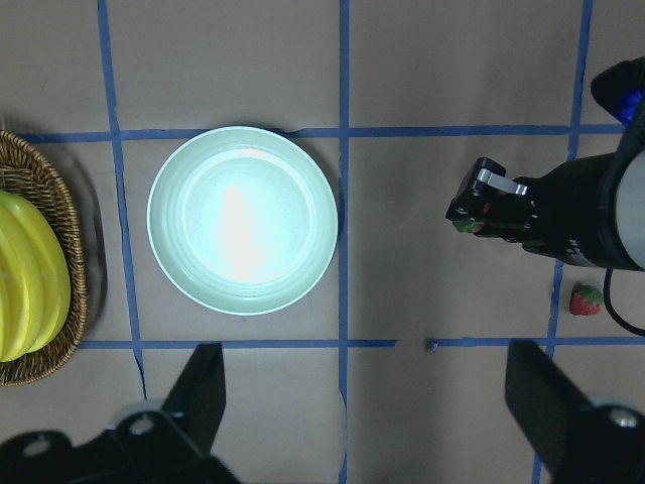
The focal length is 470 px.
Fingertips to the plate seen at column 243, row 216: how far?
The plate seen at column 243, row 216 sits 36.1 centimeters from the gripper's fingertips.
